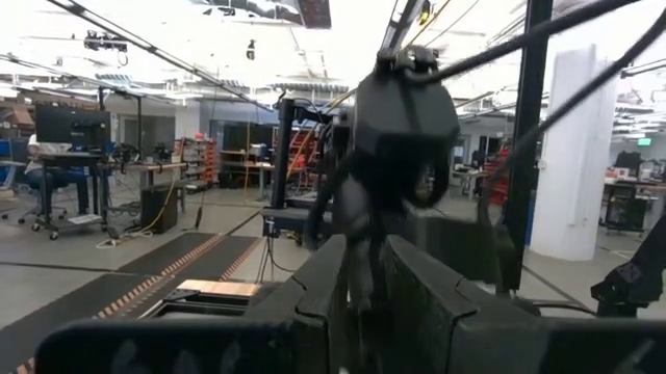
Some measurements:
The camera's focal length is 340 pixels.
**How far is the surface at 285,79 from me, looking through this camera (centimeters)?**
558.6

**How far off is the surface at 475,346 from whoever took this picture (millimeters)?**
50

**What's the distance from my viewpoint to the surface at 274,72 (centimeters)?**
555.9

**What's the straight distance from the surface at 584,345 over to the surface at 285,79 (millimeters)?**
5919

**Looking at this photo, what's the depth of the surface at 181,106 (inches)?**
226.2

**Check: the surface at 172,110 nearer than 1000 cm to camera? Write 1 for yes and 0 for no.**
1

